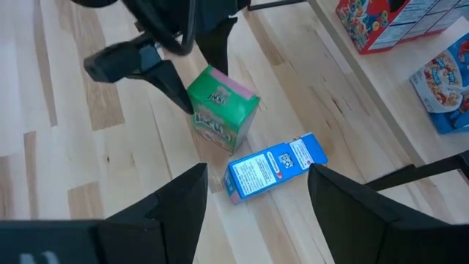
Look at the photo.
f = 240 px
distance from camera to the blue cereal box at column 440, row 80 - 23.0 cm
left/right shift for the blue cereal box at column 440, row 80 - right 19.0 cm
EE vertical move in image to aim at the blue cereal box at column 440, row 80 - up
